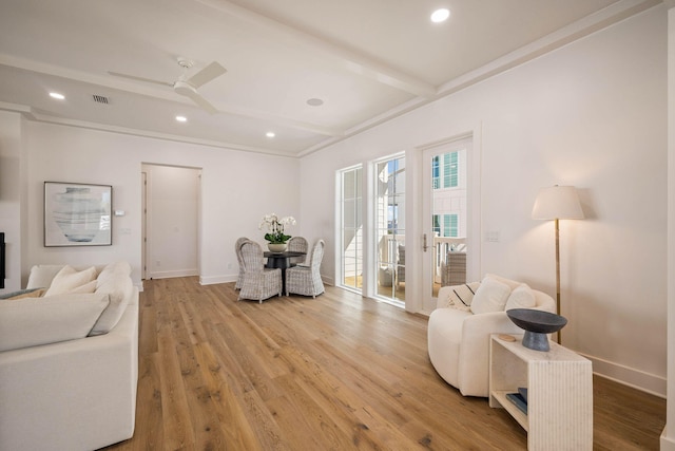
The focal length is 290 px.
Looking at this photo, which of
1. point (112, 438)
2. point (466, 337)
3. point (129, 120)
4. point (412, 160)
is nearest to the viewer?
point (112, 438)

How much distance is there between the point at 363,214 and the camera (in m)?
5.04

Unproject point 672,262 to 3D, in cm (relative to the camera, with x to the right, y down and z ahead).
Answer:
(177, 20, 153)

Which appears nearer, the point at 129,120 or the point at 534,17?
the point at 534,17

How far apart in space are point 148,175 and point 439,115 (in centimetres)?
631

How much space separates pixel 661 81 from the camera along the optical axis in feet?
6.87

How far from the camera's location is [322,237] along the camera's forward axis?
6.25 metres

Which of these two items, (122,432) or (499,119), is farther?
(499,119)

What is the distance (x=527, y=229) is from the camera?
9.29ft

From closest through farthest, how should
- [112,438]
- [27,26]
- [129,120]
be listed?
[112,438]
[27,26]
[129,120]

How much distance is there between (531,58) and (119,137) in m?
6.20

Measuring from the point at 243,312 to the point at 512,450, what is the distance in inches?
135

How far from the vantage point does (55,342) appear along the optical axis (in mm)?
1600

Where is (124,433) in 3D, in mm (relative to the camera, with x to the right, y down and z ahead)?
(-1221, 1194, 1659)

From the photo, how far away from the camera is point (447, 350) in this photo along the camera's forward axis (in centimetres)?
225

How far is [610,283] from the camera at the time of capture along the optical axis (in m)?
2.34

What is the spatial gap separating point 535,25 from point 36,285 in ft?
18.0

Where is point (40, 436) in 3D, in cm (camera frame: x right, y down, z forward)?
(-151, 107, 147)

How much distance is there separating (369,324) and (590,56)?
3383mm

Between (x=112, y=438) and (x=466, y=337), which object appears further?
(x=466, y=337)

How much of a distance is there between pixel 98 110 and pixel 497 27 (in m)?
5.24

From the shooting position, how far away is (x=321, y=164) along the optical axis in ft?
20.5

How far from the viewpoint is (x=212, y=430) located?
177 cm
